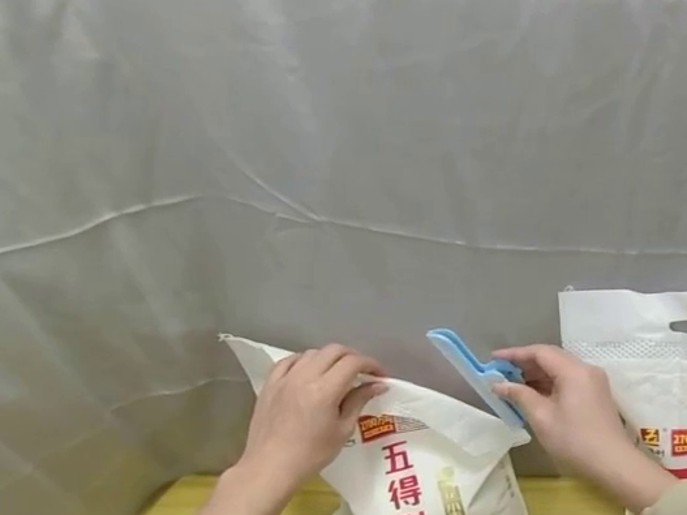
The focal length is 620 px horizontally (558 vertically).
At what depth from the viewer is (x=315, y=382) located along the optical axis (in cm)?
51.2

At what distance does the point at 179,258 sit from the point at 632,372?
0.45m

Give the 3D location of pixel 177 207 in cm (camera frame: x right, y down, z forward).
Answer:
(-14.3, -4.7, 65.1)

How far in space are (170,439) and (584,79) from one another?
0.64 metres

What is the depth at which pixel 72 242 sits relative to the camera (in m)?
0.65

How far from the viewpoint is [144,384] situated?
2.469 feet

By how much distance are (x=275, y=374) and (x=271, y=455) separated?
0.285ft

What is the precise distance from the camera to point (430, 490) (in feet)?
1.85

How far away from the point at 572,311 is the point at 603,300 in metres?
0.04

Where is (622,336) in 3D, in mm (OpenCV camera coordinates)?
(256, 78, 539)

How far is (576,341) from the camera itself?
571mm

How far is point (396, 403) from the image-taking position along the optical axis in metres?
0.57

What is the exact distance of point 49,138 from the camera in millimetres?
620

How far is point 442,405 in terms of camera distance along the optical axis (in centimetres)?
56.6

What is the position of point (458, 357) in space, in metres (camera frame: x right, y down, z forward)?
(0.092, 0.091, 0.513)

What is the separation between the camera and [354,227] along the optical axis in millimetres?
601
